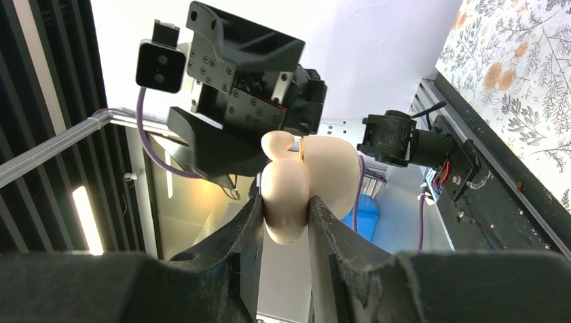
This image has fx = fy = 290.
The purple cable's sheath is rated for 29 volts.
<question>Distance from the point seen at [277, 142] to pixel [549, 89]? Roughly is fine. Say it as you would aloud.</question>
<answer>Fourteen inches.</answer>
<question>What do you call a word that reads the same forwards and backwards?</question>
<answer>It is called a palindrome.</answer>
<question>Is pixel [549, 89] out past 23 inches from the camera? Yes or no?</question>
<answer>No.</answer>
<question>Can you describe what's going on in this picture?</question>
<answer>Dark gripper fingers at the bottom edge are close to a smooth, pale object in the middle of the view. Behind it are black and white robot parts with purple cables. A surface with a plant pattern is at the right, and dark vertical stripes are at the left.</answer>
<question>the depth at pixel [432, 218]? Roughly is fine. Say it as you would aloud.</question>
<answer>Twenty inches.</answer>
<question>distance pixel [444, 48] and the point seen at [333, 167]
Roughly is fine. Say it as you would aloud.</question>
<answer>Twenty-six inches.</answer>
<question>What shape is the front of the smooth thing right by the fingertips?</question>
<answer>It is a rounded oval, a bit like an egg.</answer>
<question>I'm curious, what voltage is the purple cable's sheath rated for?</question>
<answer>29 volts</answer>
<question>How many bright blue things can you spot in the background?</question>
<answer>There is one bright blue thing in the background.</answer>
